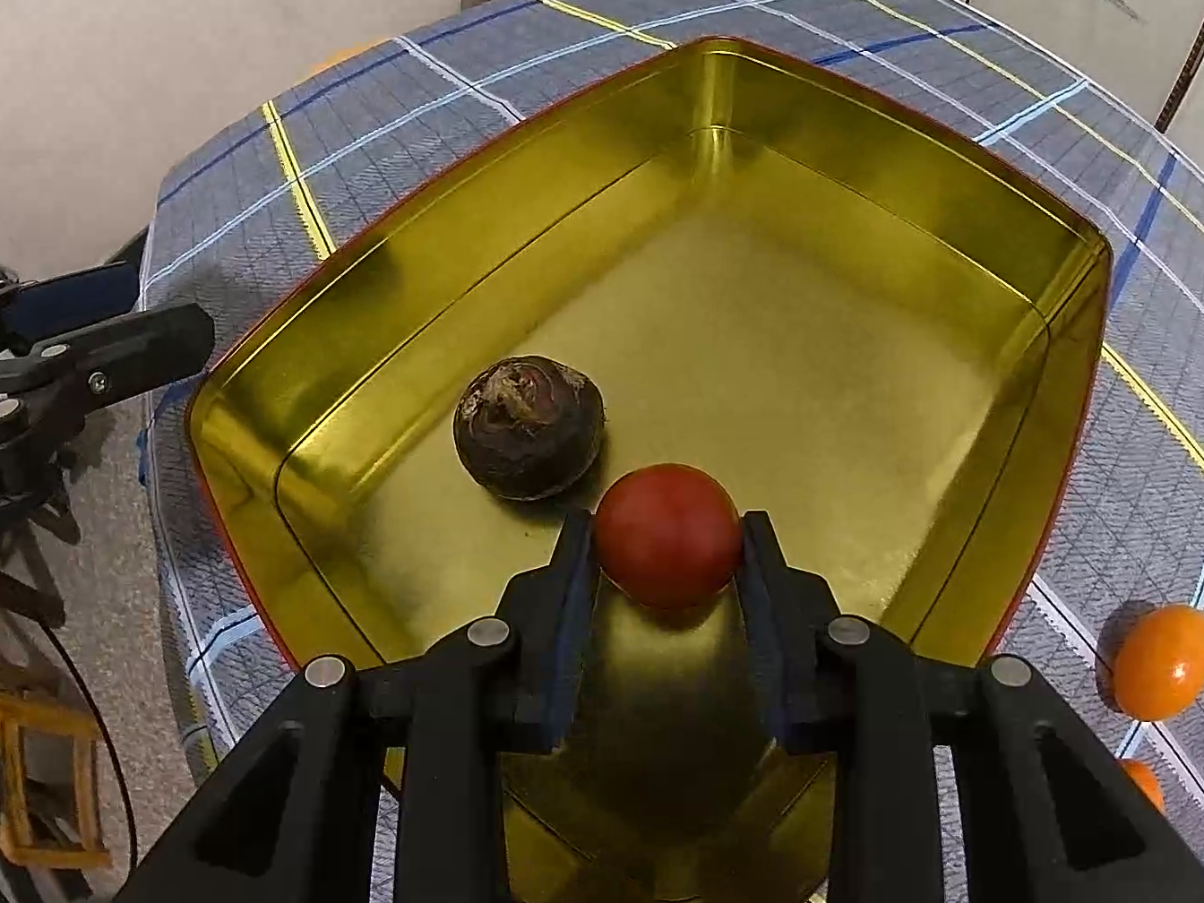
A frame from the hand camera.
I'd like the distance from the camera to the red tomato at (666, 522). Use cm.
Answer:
10.1 centimeters
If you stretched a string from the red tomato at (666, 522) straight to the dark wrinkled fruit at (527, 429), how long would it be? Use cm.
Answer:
4.5 centimeters
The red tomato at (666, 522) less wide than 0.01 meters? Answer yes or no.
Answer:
no
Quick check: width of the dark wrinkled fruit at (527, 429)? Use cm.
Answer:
3.8 centimeters
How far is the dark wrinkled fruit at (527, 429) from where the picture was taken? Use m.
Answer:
0.127 meters
